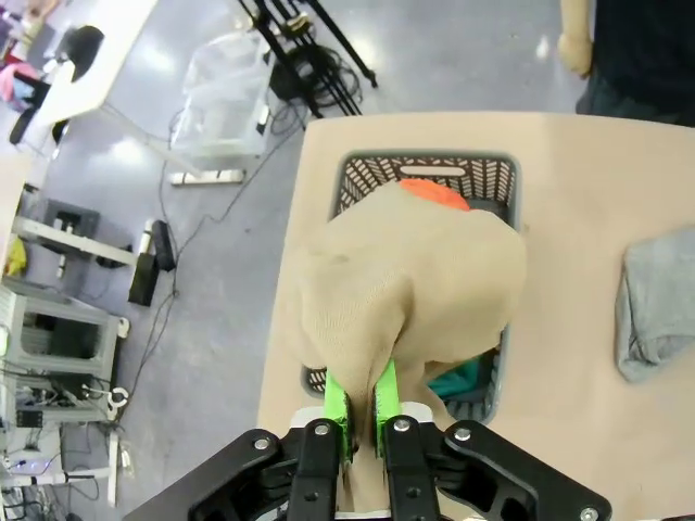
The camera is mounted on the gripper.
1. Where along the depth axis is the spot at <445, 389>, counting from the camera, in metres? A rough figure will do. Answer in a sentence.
The range from the camera to the spot at <445, 389> is 0.47 m.
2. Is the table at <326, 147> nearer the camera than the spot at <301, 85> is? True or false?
true
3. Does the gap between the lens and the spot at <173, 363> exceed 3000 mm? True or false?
false
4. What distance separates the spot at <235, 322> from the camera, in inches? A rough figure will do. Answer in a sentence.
The distance between the lens and the spot at <235, 322> is 65 in.
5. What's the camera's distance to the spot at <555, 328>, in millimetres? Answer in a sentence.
The spot at <555, 328> sits 465 mm from the camera.
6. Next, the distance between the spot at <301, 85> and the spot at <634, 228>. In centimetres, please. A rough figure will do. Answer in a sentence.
The estimated distance from the spot at <634, 228> to the spot at <301, 85> is 139 cm.
